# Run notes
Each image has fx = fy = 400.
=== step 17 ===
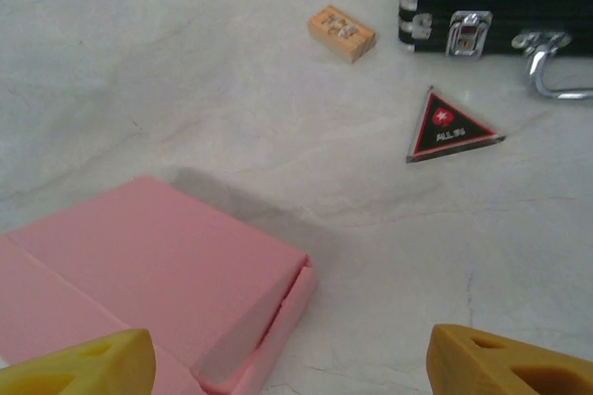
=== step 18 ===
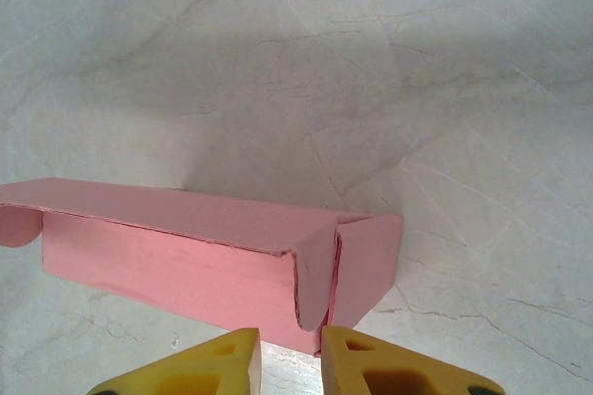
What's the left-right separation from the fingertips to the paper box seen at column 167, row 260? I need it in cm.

Left by 4.7 centimetres

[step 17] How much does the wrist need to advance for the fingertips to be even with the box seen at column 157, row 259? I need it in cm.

11.5 centimetres

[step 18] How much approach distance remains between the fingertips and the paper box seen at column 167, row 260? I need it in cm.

6.0 centimetres

